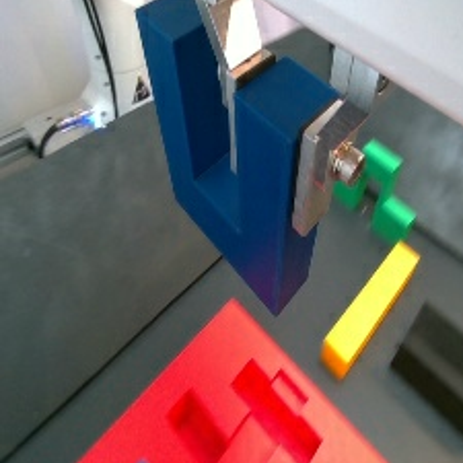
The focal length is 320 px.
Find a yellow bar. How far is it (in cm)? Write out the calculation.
Position in the image: (354, 330)
Edges: (327, 367), (410, 249)
Apparent span = √((410 - 327)² + (367 - 249)²) = 144 px
Physical span ≈ 20.7 cm
Distance from the camera = focal length · physical span / apparent span = 320 · 20.7 / 144 = 46.0 cm
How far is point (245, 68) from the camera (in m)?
0.128
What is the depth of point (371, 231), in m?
0.589
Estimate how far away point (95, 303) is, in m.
0.416
